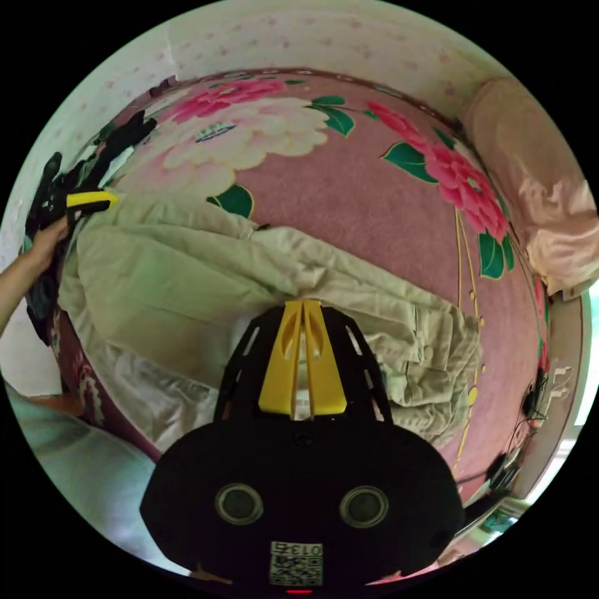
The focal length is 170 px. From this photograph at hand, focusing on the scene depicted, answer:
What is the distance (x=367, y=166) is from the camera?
0.264 m

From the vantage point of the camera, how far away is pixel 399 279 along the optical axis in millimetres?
208

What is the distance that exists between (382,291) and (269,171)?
0.843 feet

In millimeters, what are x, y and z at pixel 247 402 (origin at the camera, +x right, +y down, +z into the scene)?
(-21, 38, 60)

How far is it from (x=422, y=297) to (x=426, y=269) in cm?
6.0

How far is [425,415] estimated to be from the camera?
0.508 feet

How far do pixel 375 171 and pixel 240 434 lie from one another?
404mm

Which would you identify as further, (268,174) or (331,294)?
(268,174)

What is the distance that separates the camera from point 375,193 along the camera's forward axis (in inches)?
9.86

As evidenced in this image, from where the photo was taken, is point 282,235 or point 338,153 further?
point 338,153

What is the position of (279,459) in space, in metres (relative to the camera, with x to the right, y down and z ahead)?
(-0.006, 0.044, 0.039)

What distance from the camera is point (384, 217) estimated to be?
0.241m

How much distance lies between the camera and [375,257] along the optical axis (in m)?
0.225

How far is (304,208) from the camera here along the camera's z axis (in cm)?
23.0

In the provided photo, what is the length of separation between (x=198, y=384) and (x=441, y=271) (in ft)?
1.235

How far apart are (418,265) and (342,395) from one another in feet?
0.829

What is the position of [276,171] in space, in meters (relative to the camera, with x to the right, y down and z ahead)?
(-0.042, -0.220, 0.242)

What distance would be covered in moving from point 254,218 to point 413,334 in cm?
24.7

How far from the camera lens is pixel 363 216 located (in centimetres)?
23.7

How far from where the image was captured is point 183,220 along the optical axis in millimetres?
203

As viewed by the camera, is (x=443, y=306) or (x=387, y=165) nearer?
(x=443, y=306)
